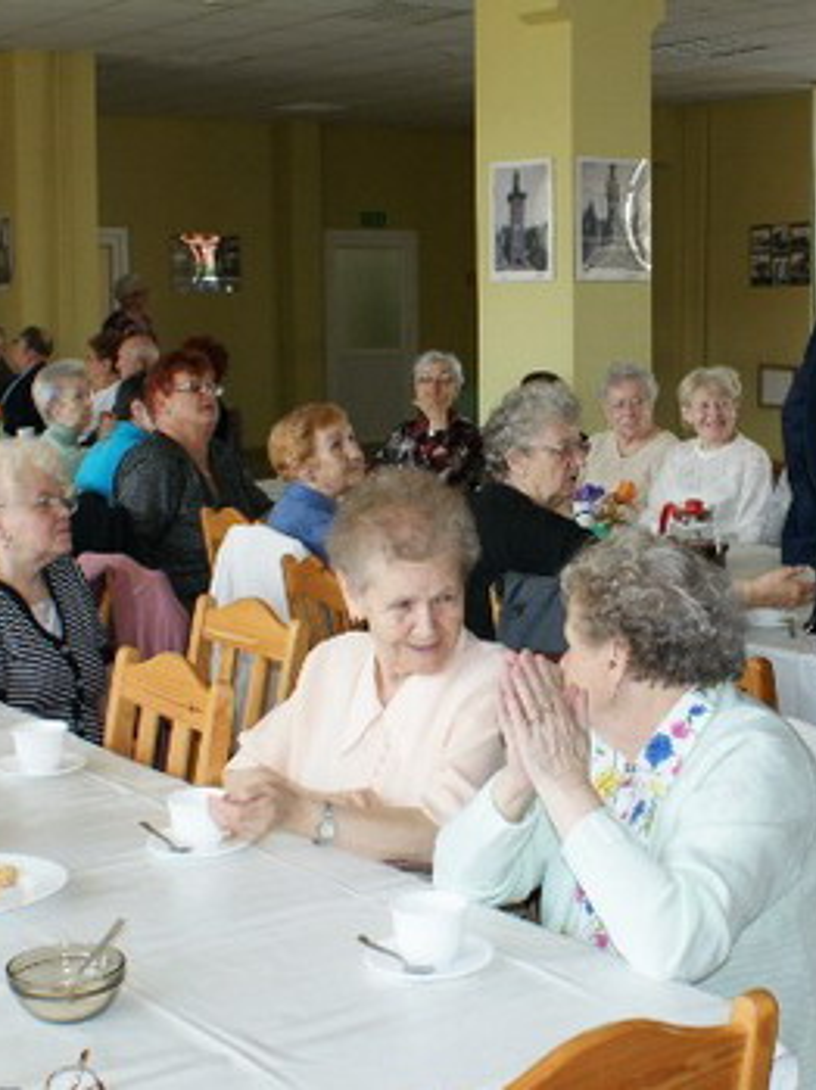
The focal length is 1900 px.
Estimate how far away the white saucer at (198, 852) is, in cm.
245.3
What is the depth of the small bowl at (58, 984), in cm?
189.2
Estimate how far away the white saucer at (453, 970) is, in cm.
199.4
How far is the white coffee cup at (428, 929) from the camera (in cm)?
197.7
